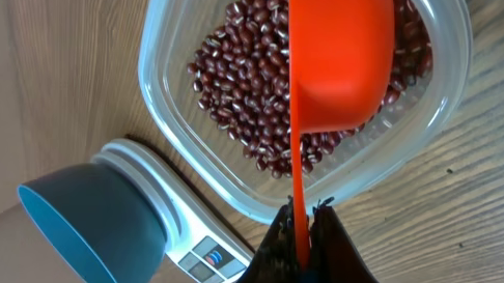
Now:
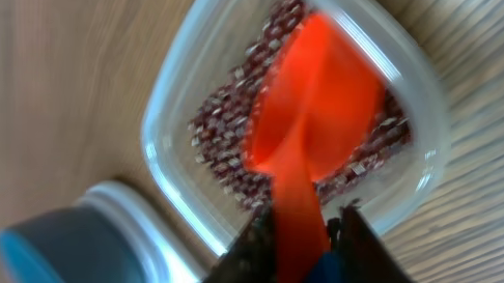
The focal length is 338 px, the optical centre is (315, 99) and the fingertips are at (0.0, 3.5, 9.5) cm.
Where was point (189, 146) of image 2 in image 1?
[190, 93]
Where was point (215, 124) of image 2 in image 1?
[214, 68]
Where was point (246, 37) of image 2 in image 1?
out of view
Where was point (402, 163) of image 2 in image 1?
[418, 97]
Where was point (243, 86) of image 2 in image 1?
[241, 24]
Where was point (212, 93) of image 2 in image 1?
[208, 34]
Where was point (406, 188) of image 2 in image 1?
[413, 128]
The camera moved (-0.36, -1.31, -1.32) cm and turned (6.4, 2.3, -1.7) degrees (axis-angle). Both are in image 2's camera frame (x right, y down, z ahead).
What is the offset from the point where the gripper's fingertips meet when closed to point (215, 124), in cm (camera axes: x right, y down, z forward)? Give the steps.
Match in image 1: (214, 68)
Lens distortion: small
Corrected for the turn = (214, 68) rotated by (-6.4, -2.3, 1.7) degrees = (200, 102)
Shift in y = 102 − 124 = -22 px
Pixels from centre = 102 − 99 = 3 px
Depth = (focal length × move down − pixels from centre × move ahead) / shift = (338 × (-1.31) − 3 × (-1.32)) / (-22) = (-442.78 − (-3.96)) / (-22) = -438.82 / (-22) = 19.9 cm
Right of the camera = (x − centre x) × depth / focal length = (215 − 315) × 19.9 / 338 = -5.9 cm
Down from the camera = (y − centre y) × depth / focal length = (124 − 99) × 19.9 / 338 = 1.5 cm
From the fingertips = (right, down, depth) − fingertips = (-5.9, 1.5, 19.9) − (0.0, 3.5, 9.5) = (-5.9, -2.0, 10.4) cm
Between the fingers? no
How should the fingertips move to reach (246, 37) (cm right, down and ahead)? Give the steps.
Match in image 1: out of view, so can't triangulate
Depth ≈ 17.0 cm
Right of the camera = (x − centre x) × depth / focal length = (246 − 315) × 17.0 / 338 = -3.5 cm
Down from the camera = (y − centre y) × depth / focal length = (37 − 99) × 17.0 / 338 = -3.1 cm
From the fingertips = (right, down, depth) − fingertips = (-3.5, -3.1, 17.0) − (0.0, 3.5, 9.5) = (-3.5, -6.6, 7.5) cm
Between the fingers? no
